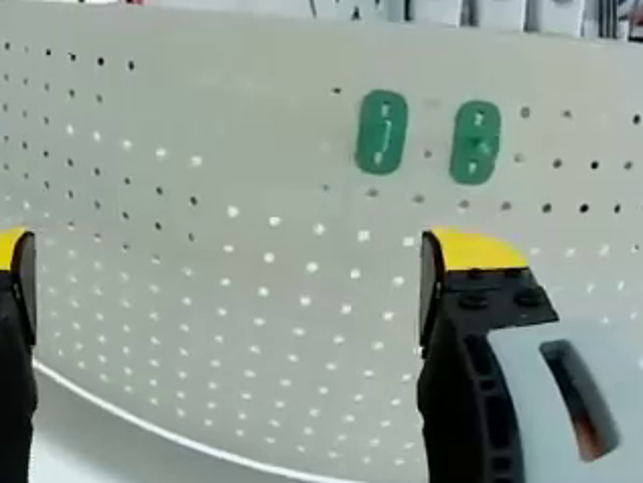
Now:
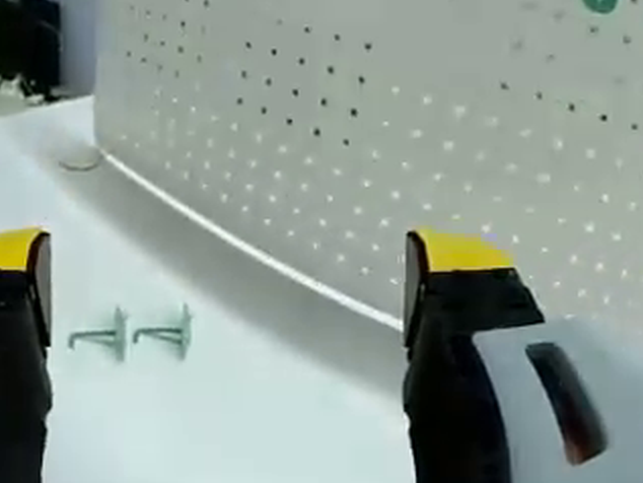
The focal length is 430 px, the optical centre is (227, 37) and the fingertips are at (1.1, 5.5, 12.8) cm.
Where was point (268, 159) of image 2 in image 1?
[114, 313]
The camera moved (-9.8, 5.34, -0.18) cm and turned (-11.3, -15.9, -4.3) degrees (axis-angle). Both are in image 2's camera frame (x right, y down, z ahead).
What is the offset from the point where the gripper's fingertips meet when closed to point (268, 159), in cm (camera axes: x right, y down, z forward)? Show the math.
Match in image 1: (114, 313)
Lens distortion: too large to triangulate
Depth by eye ≈ 36.3 cm
Right of the camera ≈ 3.6 cm
Down from the camera ≈ 10.6 cm
From the fingertips = (right, down, depth) - fingertips = (3.6, 10.6, 36.3) - (1.1, 5.5, 12.8) = (2.5, 5.1, 23.5) cm
If I closed now, would that point be between the fingertips? no
